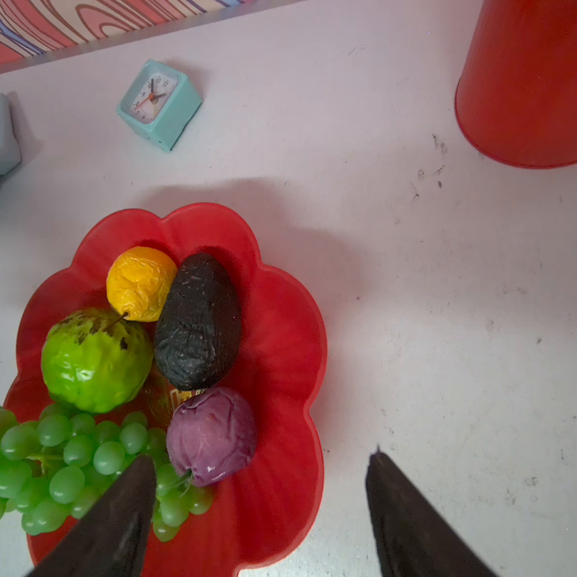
Laterally, the yellow fruit @ (142,271) lies away from the gripper tips by 8.1 cm left.
Measured against the claw, the green fruit @ (97,353) lies left.
The left-right offset of the avocado with respect to the end effector is 3.9 cm left.
For alignment with the purple ball, the direction of travel is left.
